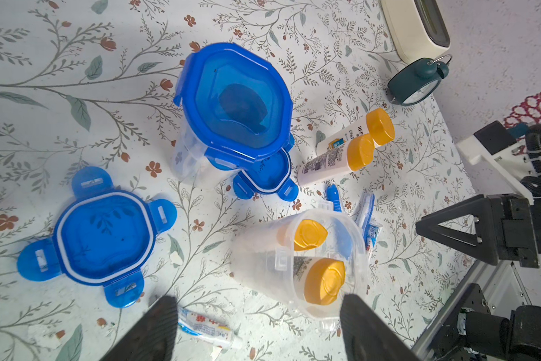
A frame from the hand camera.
jaw tips to the lid at (233, 96) forward along the tool axis ... 0.122 meters.
claw alignment to the lid at (233, 96) ... Left 0.024 meters; up 0.058 meters.
forward gap from the fingertips along the approach axis to the toothpaste tube at (196, 324) ... 0.087 meters.
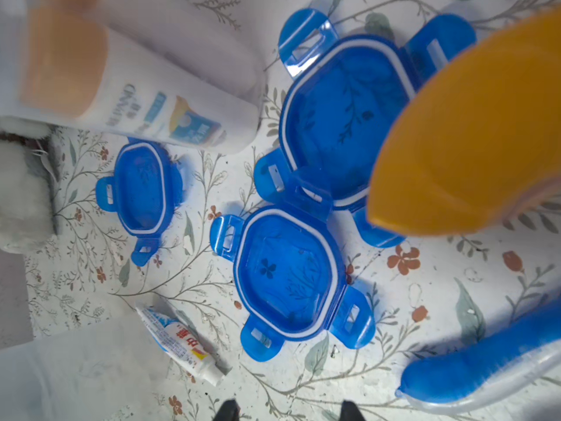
jaw tips to the small white toothpaste tube at (174, 337) forward along the tool axis ... 0.138 meters.
